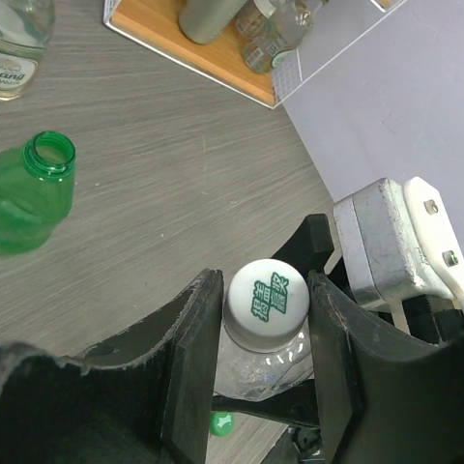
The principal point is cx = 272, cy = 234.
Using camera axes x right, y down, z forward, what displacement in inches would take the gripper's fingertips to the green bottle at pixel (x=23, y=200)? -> (-6.7, -1.6, 4.4)
